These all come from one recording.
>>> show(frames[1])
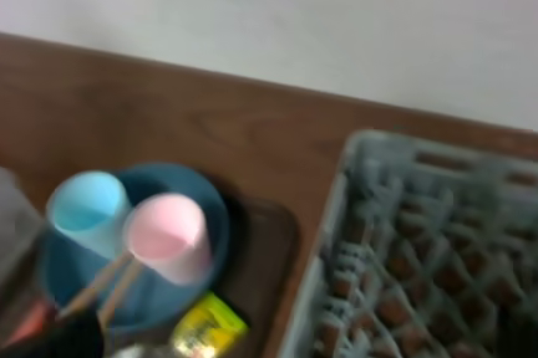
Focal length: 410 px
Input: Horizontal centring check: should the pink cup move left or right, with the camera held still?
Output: Right.
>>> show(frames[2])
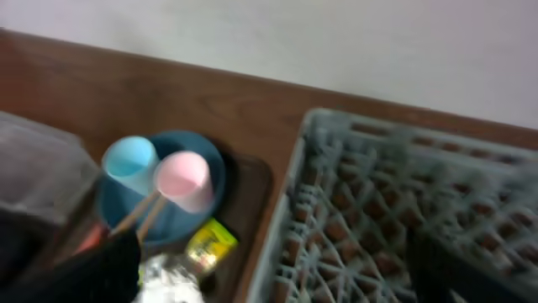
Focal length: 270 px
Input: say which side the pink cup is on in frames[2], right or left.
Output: Left.
